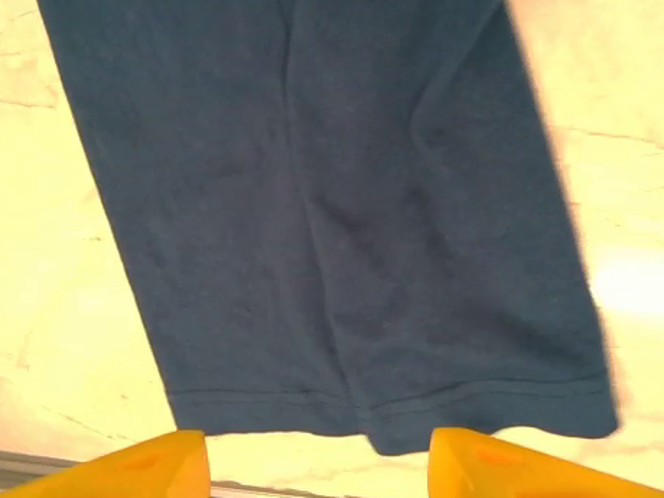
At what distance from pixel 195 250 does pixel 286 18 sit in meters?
0.113

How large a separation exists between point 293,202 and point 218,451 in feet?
0.518

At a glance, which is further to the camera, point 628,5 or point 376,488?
point 376,488

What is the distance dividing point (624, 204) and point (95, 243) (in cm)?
23.7

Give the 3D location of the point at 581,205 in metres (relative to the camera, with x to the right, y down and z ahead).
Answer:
(0.088, -0.015, 0.204)

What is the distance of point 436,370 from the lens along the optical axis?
246mm

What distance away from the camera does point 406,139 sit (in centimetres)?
21.3

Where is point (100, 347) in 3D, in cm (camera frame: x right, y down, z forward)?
(-13.0, 5.5, 31.2)

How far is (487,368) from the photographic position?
0.238 m

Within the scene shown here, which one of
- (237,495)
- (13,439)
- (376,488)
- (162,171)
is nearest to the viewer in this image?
(162,171)

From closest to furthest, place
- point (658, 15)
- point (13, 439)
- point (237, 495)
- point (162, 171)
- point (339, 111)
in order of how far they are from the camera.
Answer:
point (658, 15) < point (339, 111) < point (162, 171) < point (237, 495) < point (13, 439)

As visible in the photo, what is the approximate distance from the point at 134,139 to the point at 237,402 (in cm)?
14.1

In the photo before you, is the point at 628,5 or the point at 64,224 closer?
the point at 628,5

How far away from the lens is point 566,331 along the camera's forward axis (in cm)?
22.1

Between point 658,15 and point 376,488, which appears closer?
point 658,15

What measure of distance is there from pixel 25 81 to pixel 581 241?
0.830 ft

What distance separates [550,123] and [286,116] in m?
0.098

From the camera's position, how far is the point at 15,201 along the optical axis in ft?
0.957

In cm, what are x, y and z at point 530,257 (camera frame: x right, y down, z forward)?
(7.4, 0.3, 21.4)

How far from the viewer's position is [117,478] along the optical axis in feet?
0.238

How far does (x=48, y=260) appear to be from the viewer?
0.983ft

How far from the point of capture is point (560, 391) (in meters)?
0.231

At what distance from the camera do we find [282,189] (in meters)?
0.239
